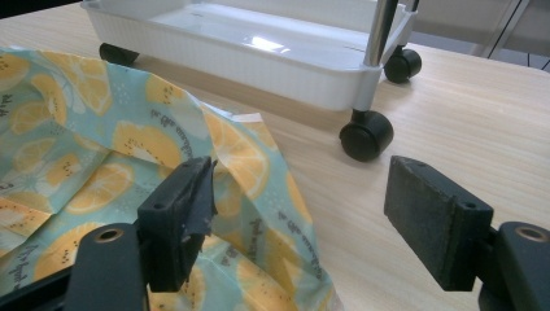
Prompt: If the robot shifts sideways to the camera's left, does it go toward or away from the teal cloth bag at x=97, y=161?
Response: Toward

Prompt: If only the left half of the picture were kept, would the black caster be cropped out?
Response: Yes

